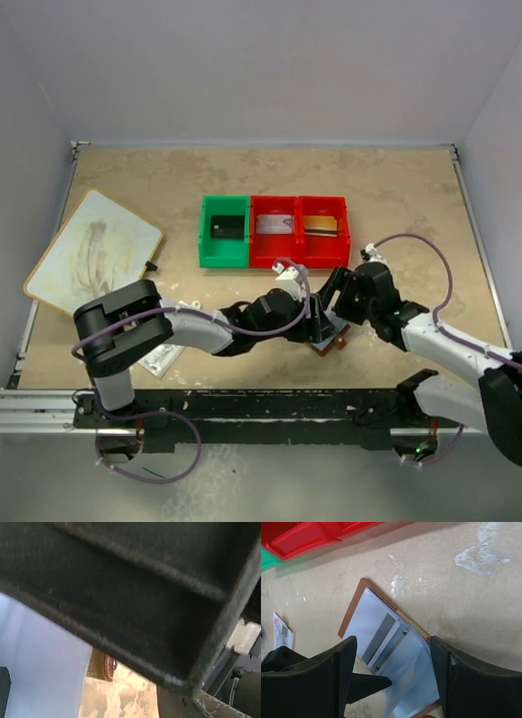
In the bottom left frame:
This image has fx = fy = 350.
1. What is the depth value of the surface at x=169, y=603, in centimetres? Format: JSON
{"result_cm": 8.1}
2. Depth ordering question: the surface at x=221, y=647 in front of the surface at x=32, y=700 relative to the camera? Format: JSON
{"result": true}
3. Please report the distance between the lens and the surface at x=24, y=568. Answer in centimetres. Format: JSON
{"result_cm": 8.6}
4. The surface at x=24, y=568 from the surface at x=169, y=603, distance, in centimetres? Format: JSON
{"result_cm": 3.7}
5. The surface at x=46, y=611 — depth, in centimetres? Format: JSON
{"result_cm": 8.5}
